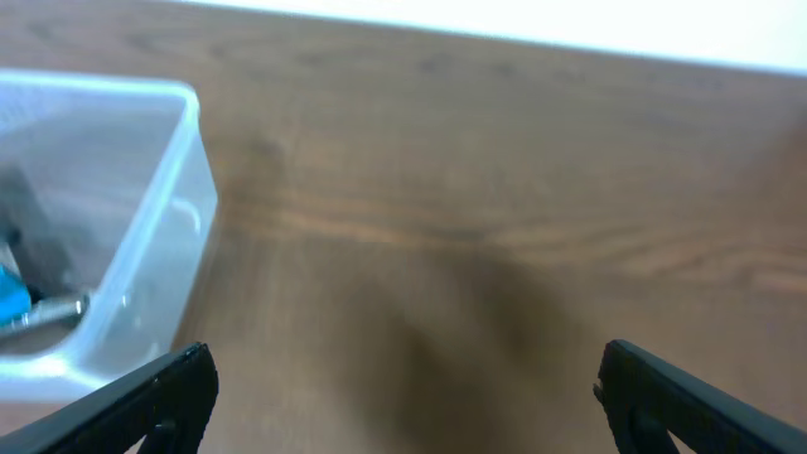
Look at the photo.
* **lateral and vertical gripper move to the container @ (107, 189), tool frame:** Left 24 centimetres / down 4 centimetres
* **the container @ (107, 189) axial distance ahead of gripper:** 24 centimetres
